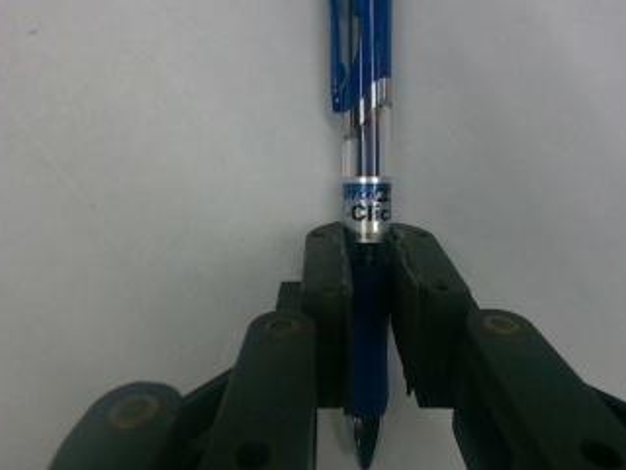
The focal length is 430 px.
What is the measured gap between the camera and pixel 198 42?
4.17 inches

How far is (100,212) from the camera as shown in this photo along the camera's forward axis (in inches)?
4.36

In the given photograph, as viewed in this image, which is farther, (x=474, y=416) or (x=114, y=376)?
(x=114, y=376)

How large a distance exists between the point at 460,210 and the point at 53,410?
0.123 m

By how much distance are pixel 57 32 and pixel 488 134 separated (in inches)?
4.36

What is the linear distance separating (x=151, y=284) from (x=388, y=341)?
6.3cm

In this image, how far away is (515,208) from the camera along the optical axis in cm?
11.5

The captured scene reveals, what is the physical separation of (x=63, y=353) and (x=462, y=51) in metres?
0.132

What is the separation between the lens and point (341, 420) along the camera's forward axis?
0.340 ft

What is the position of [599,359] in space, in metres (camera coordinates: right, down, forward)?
(0.085, 0.037, 0.122)

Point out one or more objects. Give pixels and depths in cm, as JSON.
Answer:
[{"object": "pen", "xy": [366, 147], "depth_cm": 8.8}]

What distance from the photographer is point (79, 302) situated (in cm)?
11.4

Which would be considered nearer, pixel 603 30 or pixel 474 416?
pixel 474 416

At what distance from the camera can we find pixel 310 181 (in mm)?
112

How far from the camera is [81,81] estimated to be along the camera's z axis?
10.6 cm

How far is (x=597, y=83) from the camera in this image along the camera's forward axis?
4.33 inches

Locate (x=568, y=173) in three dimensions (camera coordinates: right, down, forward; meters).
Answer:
(0.070, -0.017, 0.113)
